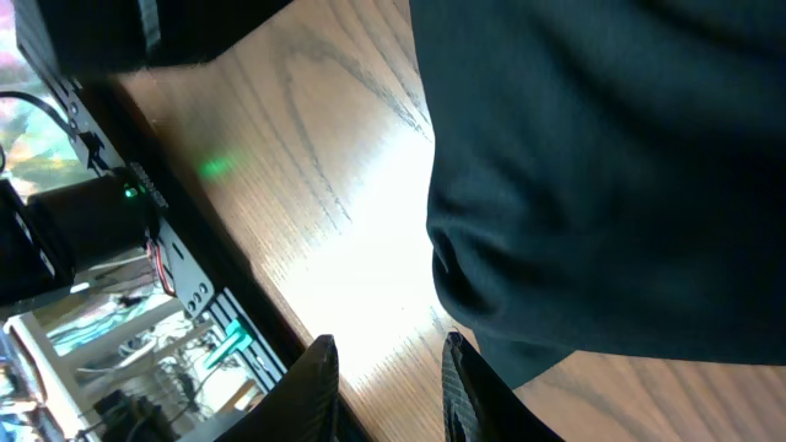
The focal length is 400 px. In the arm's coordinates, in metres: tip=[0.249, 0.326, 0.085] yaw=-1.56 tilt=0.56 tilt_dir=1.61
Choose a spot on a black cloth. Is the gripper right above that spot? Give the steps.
Black cloth: at (607, 100)
Going straight down, the gripper lands at: (510, 221)
Gap right in the picture ≈ 0.027 m
Gap up in the picture ≈ 0.052 m
Picture right, in the arm's axes = (cos(yaw), sin(yaw)) = (cos(-1.56), sin(-1.56)) = (0.011, -1.000)
Picture up, in the arm's axes = (-sin(yaw), cos(yaw)) = (1.000, 0.011)
Move = gap right × picture right + gap up × picture up = 0.027 × (0.011, -1.000) + 0.052 × (1.000, 0.011) = (0.052, -0.026) m
Goal = tip + move = (0.249, 0.326) + (0.052, -0.026) = (0.301, 0.300) m
Distance to move = √(0.052² + (-0.026)²) = 0.058 m
Lined up (within 0.02 m)? 0.058 ≥ 0.02, so no
